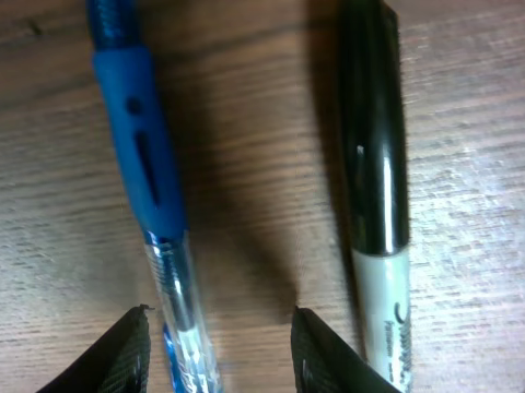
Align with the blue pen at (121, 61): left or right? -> left
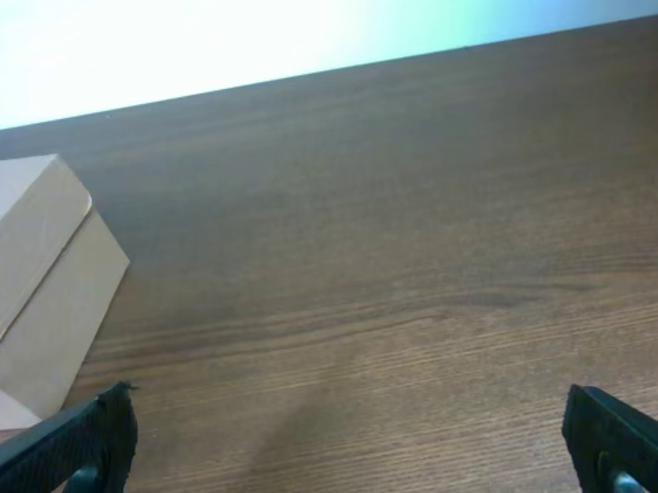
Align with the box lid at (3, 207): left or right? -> left
